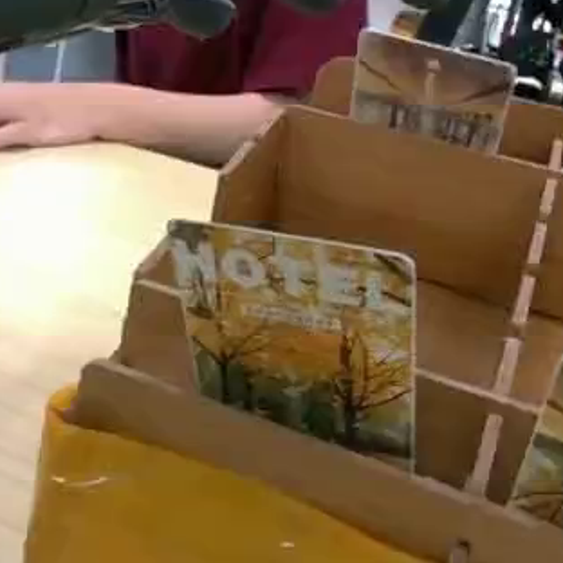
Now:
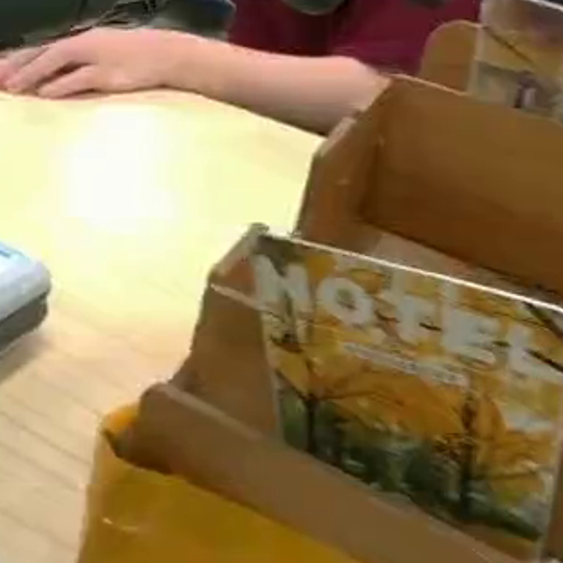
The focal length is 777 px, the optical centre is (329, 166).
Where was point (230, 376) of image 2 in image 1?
[157, 352]
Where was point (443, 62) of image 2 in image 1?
[329, 92]
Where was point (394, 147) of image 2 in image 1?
[290, 165]
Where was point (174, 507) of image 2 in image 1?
[114, 460]
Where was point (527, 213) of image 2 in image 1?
[406, 216]
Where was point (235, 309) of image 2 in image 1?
[158, 297]
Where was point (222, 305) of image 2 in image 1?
[148, 295]
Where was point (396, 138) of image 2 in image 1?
[291, 157]
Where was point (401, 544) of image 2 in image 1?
[300, 463]
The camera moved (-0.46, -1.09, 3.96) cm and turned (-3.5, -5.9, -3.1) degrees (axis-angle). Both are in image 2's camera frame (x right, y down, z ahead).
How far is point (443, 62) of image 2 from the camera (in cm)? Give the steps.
Same point in image 1: (329, 92)
Lens distortion: small
Corrected for the turn = (329, 92) rotated by (3.5, 5.9, 3.1) degrees = (415, 45)
Parallax in x = 415 - 443 = -28 px
Pixels from centre = 415 - 329 = 86 px
Depth = (focal length · move right - pixels from centre · move ahead) / parallax = (777 · (-0.46) - 86 · 3.96) / (-28) = (-357.42 - 340.56) / (-28) = -697.98 / (-28) = 24.9 cm
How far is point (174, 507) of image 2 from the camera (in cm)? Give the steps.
Same point in image 1: (114, 460)
Lens distortion: small
Corrected for the turn = (114, 460) rotated by (3.5, 5.9, 3.1) degrees = (188, 391)
Parallax in y = 391 - 507 = -116 px
Pixels from centre = 391 - 166 = 225 px
Depth = (focal length · move down - pixels from centre · move ahead) / parallax = (777 · (-1.09) - 225 · 3.96) / (-116) = (-846.93 - 891) / (-116) = -1737.93 / (-116) = 15.0 cm
